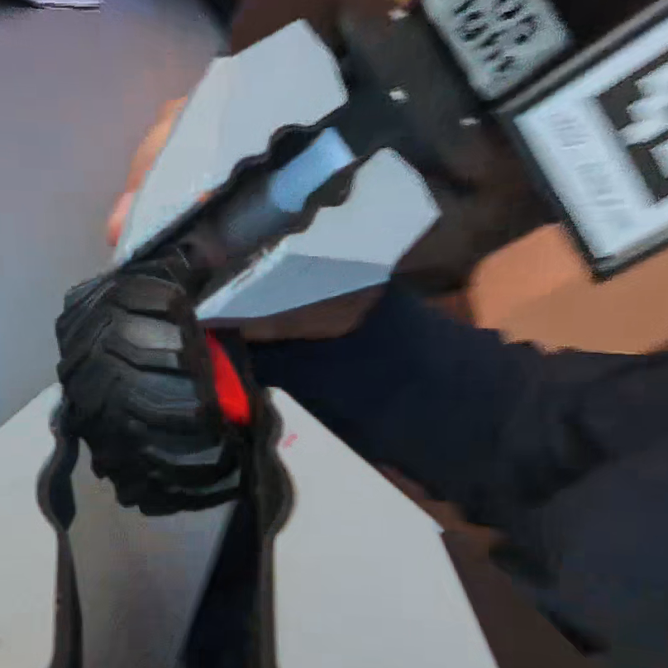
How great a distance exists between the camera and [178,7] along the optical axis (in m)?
0.656

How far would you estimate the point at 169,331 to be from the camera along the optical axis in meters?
0.117

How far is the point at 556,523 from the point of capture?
319 millimetres

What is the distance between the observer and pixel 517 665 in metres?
0.076

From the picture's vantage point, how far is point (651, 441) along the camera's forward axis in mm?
377
